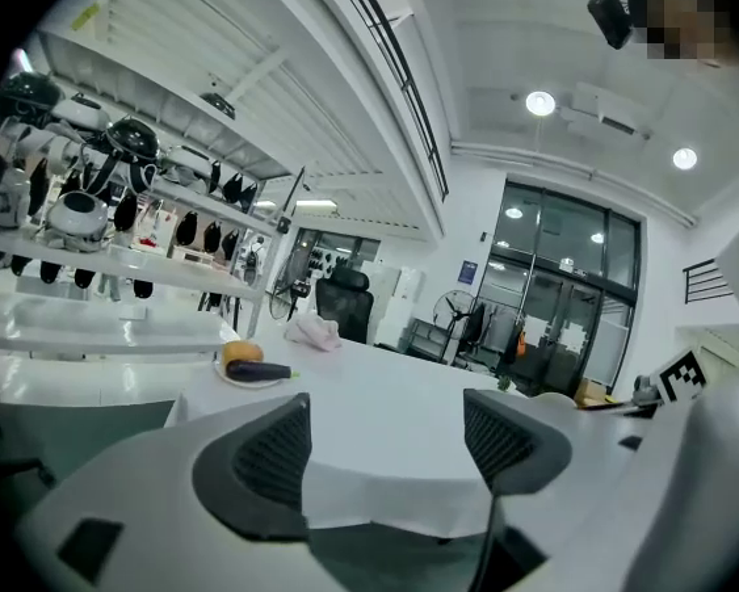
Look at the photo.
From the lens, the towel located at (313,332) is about 64.3 cm away.
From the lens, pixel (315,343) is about 63.5 cm away.
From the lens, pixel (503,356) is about 309.4 cm away.
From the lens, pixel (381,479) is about 22.7 cm away.
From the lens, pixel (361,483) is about 22.5 cm away.
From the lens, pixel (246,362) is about 34.6 cm away.
